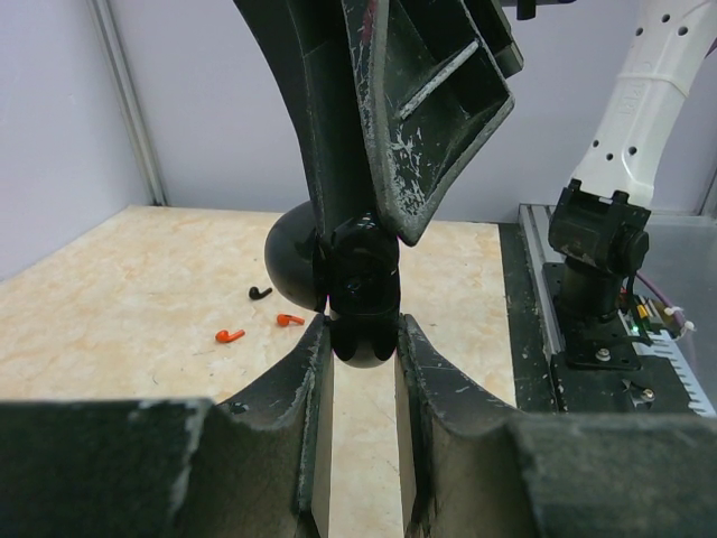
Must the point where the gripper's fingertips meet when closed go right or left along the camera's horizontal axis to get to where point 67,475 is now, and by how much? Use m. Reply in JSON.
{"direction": "left", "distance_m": 0.022}

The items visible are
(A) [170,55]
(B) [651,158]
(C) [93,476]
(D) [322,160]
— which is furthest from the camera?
(A) [170,55]

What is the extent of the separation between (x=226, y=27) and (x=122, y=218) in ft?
1.280

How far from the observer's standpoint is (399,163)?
0.110 meters

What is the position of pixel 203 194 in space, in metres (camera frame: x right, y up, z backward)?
(-0.332, 0.155, -0.900)

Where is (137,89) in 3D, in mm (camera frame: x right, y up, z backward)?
(-425, 338, -812)

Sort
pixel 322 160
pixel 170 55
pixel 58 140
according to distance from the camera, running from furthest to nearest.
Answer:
1. pixel 170 55
2. pixel 58 140
3. pixel 322 160

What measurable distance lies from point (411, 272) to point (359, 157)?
0.496 metres

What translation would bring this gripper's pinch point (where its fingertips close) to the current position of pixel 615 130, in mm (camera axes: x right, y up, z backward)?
(236, 150, -259)

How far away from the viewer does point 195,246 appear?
2.316 feet

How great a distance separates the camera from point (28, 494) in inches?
1.19

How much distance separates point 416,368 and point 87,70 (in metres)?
0.874

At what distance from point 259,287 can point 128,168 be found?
470 millimetres

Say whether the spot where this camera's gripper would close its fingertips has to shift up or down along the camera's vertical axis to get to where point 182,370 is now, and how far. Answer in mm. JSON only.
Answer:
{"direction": "down", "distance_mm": 88}

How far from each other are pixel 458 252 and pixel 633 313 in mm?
240

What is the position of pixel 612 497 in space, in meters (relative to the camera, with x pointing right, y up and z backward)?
(0.018, -0.017, -0.032)

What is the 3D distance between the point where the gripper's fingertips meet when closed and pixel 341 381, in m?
0.305

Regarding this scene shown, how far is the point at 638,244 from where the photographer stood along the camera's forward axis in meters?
0.412

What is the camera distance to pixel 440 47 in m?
0.140

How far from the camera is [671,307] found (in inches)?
19.80

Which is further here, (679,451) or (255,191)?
(255,191)

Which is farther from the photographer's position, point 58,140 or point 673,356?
point 58,140

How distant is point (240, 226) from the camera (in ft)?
2.489

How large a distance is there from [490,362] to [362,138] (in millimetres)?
381

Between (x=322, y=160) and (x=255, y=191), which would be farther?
(x=255, y=191)

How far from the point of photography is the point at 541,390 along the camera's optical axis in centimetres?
43.4

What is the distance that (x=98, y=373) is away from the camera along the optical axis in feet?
1.516
